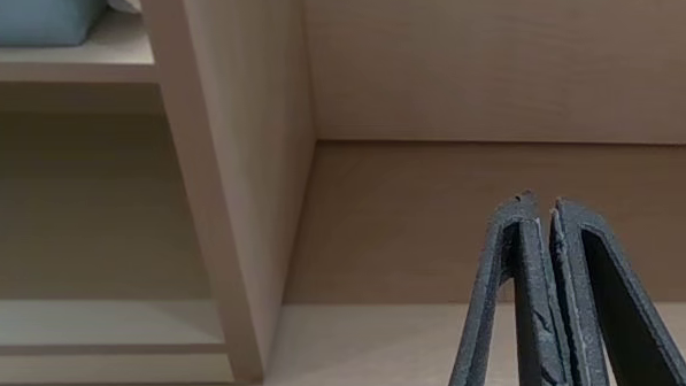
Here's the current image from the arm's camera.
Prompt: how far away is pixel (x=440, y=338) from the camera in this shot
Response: about 958 millimeters

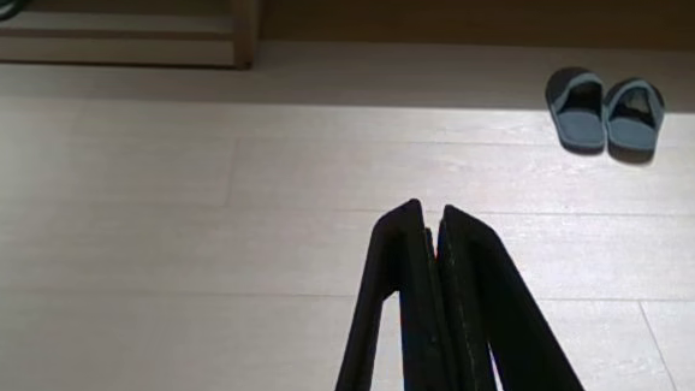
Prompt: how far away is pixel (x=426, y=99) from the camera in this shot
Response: about 1511 millimeters

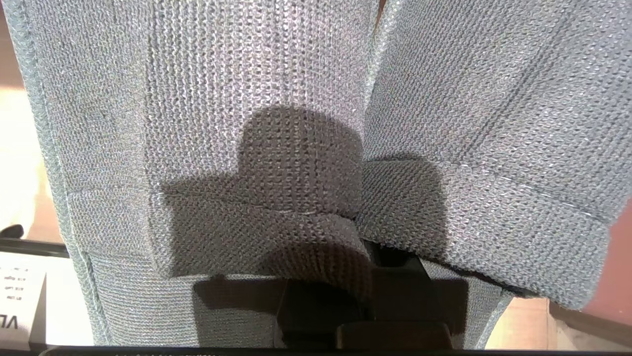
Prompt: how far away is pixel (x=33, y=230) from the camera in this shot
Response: about 576 millimeters

